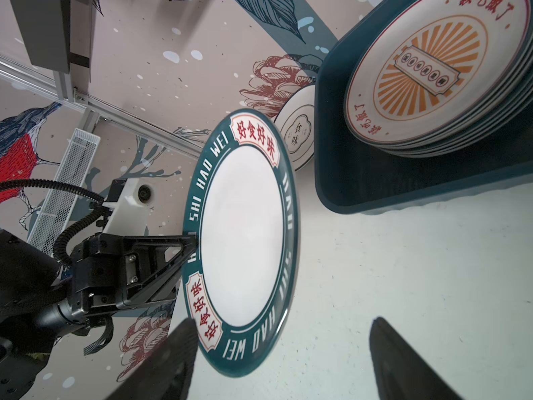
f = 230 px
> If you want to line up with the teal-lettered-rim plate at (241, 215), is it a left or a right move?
Left.
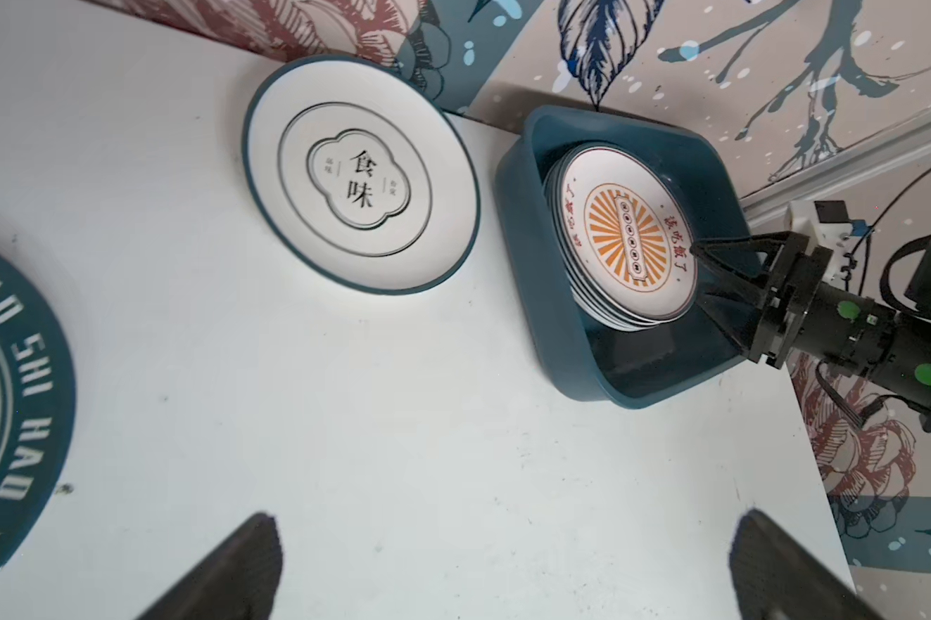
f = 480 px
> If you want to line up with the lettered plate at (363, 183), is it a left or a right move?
Left.
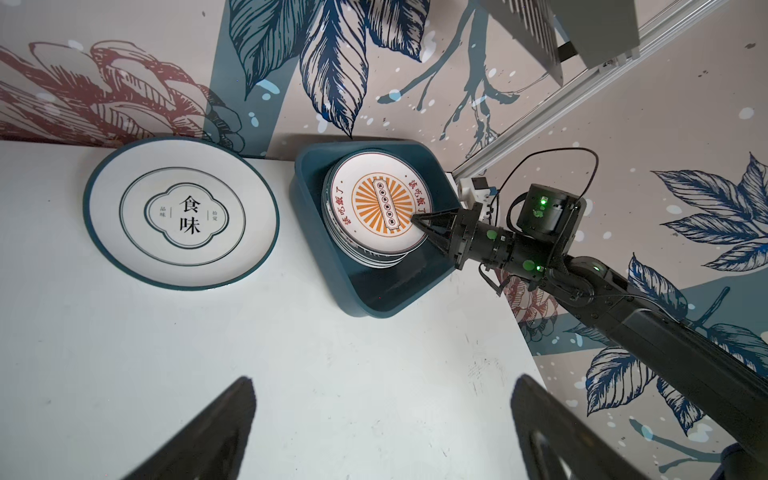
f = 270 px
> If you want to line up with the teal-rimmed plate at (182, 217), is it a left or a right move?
Left.
